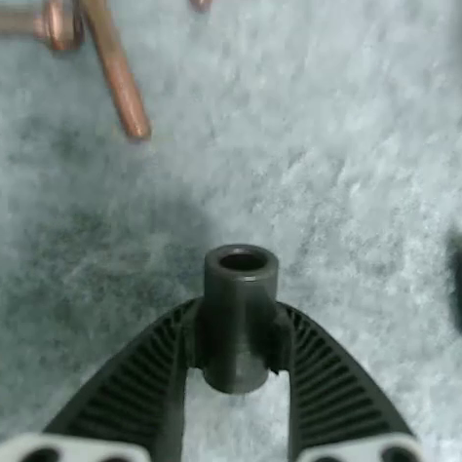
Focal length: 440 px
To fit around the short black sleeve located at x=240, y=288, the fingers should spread 23 millimeters.
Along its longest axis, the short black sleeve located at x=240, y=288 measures 38 millimeters.
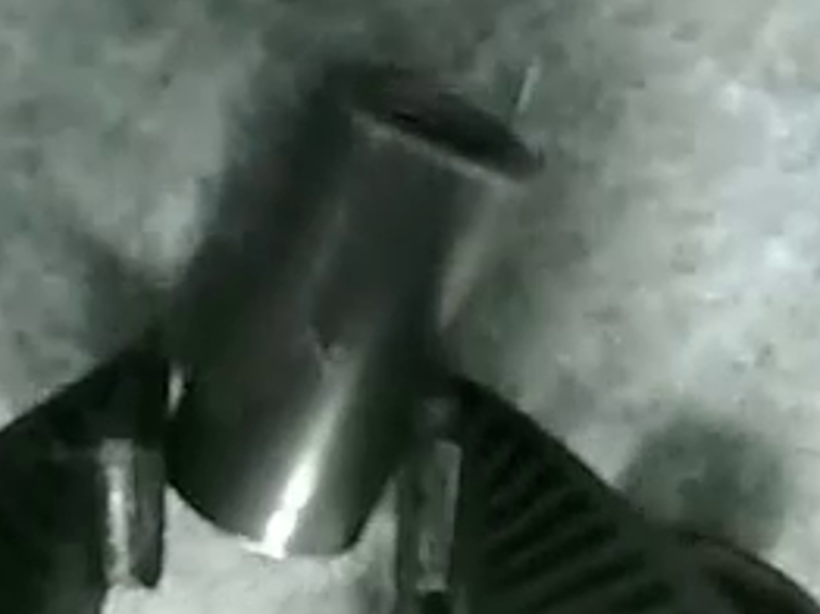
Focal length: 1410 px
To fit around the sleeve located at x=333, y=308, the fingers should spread 20 millimeters.
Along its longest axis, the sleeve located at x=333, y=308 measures 39 millimeters.
